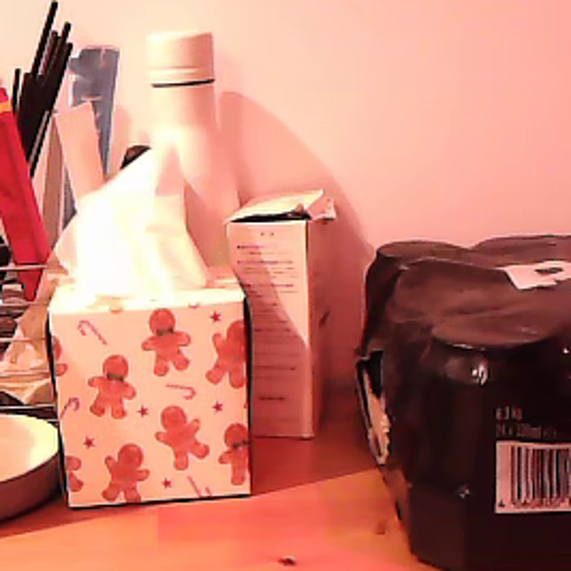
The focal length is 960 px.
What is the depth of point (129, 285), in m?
0.572
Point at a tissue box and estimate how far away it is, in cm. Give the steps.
Pixel: (152, 371)
Edges: (147, 298), (156, 499)
Size in the image = sqrt((156 - 147)^2 + (499 - 298)^2) = 201 px
True size: about 12.3 cm
Depth = focal length * true size / size in the image = 960 * 12.3 / 201 = 58.7 cm
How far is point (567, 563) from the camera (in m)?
0.469
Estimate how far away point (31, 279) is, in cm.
63.3
